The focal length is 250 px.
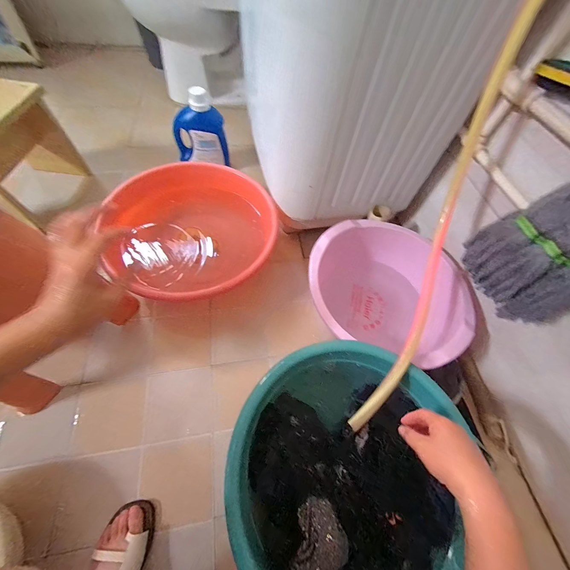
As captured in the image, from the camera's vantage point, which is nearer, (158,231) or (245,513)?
(245,513)

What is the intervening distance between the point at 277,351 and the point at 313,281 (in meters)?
0.23

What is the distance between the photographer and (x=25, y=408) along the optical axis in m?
0.54

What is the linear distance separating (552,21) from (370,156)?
33.2 cm

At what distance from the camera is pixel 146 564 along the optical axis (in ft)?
1.50

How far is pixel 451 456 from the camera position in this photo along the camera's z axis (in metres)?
0.30

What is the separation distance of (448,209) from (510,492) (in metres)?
0.66

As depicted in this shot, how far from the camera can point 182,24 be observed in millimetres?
1000

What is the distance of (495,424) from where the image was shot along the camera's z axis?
608 millimetres

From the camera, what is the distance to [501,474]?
57.9cm

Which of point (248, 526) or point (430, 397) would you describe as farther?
point (430, 397)

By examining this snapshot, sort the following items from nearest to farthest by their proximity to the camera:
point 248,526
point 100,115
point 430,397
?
point 248,526 < point 430,397 < point 100,115

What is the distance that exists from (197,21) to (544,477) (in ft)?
5.95

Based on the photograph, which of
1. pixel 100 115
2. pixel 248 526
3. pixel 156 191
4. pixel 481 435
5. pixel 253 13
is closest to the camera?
pixel 248 526

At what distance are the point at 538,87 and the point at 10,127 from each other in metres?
1.22

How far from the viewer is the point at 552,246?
1.248 ft

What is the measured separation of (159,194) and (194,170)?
128 mm

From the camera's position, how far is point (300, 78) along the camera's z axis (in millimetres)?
505

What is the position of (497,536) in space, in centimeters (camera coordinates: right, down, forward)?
(20.4, 24.1, 24.0)

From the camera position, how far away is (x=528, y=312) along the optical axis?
1.497ft

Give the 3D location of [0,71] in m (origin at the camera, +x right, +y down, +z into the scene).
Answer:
(-1.293, -0.970, 1.134)

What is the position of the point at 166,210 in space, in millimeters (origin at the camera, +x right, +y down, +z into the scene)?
(-375, -234, 789)

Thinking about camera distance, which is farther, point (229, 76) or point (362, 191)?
point (229, 76)
